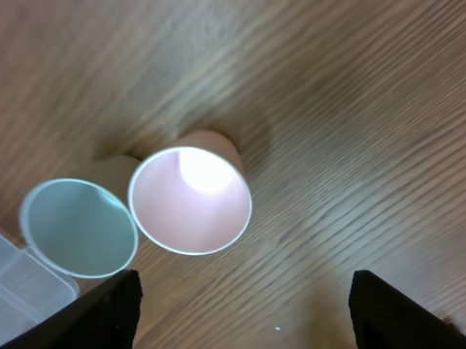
the pink cup lateral side:
Left.
the pink cup distance along gripper axis:
16.5 centimeters.
